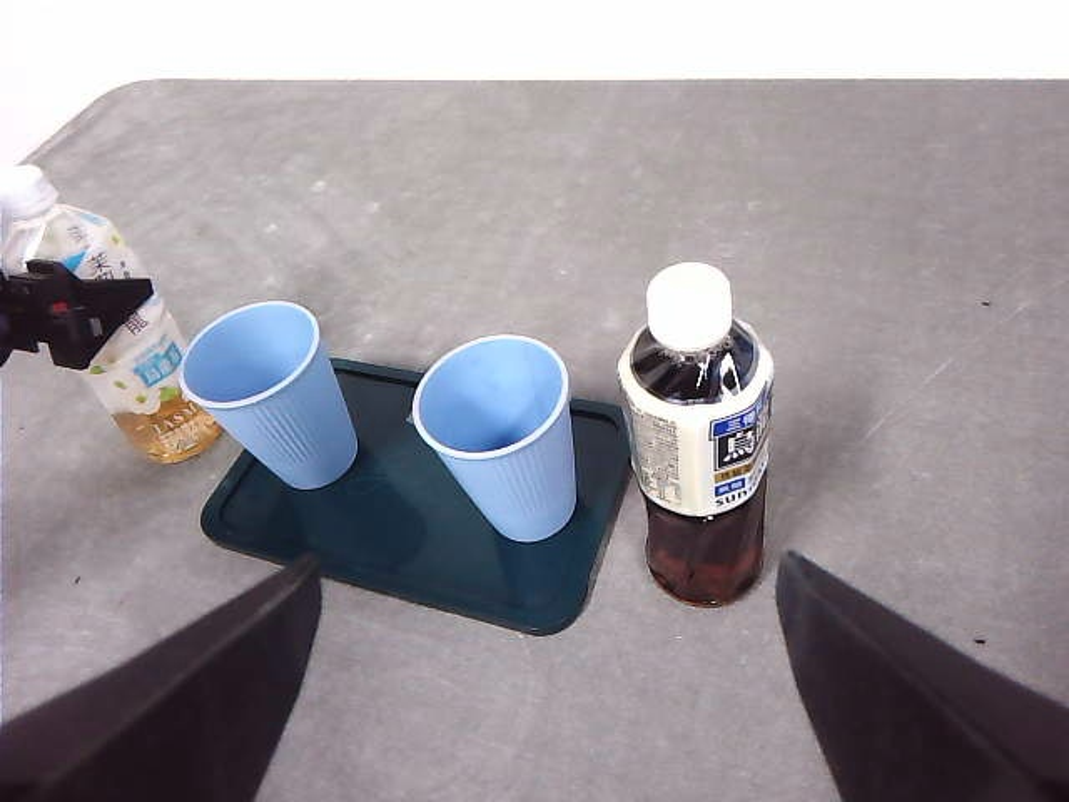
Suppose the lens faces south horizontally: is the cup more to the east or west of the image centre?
east

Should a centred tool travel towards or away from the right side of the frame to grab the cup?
away from

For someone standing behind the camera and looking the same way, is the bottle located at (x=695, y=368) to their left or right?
right

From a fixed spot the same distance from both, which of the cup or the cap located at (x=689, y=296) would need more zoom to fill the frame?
the cap

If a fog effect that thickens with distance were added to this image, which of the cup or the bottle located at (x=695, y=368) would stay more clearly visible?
the bottle

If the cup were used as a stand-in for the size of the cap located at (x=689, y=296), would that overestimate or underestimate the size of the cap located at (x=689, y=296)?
overestimate

